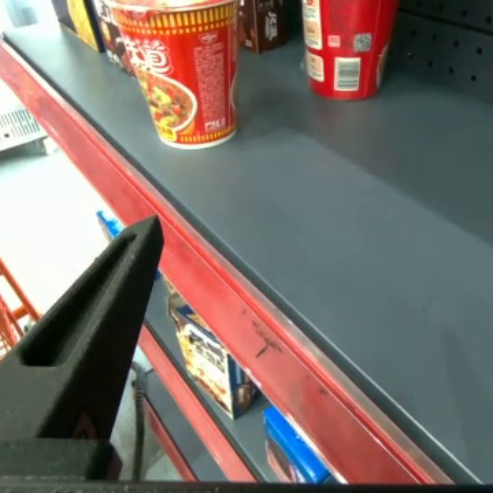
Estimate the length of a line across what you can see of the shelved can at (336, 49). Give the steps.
True span ≈ 7.6 cm
Edge pixels: (307, 49), (388, 49)
Apparent span = 388 - 307 = 81 px
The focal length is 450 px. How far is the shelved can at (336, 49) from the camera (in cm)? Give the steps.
Depth = focal length · true span / apparent span = 450 · 7.6 / 81 = 42.2 cm
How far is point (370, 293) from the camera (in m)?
0.26
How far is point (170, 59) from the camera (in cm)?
32.6
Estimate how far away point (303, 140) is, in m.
0.38
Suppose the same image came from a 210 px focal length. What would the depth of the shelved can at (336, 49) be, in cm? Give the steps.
Depth = focal length · true span / apparent span = 210 · 7.6 / 81 = 19.7 cm
